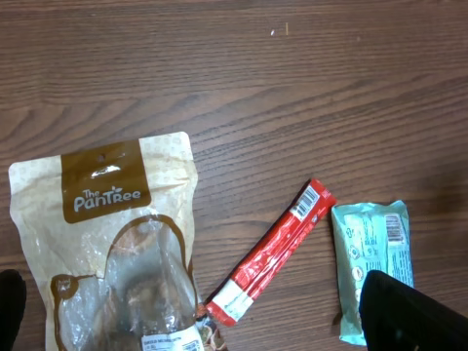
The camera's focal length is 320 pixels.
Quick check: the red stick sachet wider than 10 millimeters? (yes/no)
yes
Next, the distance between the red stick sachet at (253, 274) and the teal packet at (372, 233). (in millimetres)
roughly 121 millimeters
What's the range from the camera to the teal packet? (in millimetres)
roughly 295 millimeters
